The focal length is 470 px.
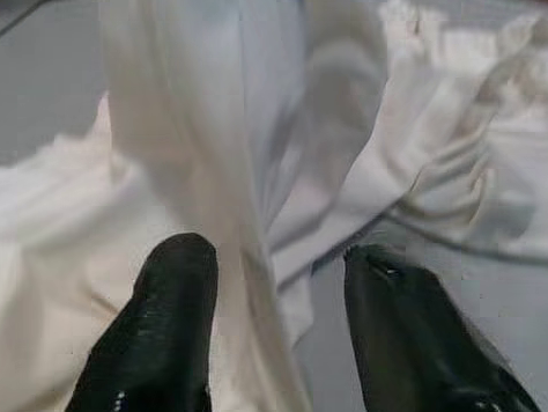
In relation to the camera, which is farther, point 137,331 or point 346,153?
point 346,153

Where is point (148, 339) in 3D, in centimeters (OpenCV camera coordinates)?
(-1.8, 1.9, 6.2)

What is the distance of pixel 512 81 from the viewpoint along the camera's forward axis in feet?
0.772

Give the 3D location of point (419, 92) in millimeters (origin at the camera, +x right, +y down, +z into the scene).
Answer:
(58, -45, 190)

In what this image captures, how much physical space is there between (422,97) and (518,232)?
64 millimetres

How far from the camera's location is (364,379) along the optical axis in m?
0.085

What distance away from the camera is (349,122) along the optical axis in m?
0.165

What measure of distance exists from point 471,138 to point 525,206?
0.034 meters

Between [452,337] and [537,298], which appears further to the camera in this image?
[537,298]

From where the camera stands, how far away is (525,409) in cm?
6.2

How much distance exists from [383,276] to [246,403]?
0.301 feet

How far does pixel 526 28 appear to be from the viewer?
0.810ft

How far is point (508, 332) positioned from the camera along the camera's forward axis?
0.169 meters

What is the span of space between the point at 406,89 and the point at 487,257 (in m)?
0.075

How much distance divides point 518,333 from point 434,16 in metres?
0.208

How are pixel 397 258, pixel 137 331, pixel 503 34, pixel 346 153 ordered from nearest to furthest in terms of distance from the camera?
1. pixel 137 331
2. pixel 397 258
3. pixel 346 153
4. pixel 503 34

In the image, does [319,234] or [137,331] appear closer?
[137,331]

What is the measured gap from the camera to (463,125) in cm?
18.1

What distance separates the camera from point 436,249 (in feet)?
0.646

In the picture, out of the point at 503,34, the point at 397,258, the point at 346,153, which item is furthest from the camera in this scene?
the point at 503,34

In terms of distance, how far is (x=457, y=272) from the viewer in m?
0.190

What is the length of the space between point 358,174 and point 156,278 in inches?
4.92

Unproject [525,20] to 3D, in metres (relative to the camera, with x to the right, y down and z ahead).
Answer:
(0.130, -0.096, 0.250)
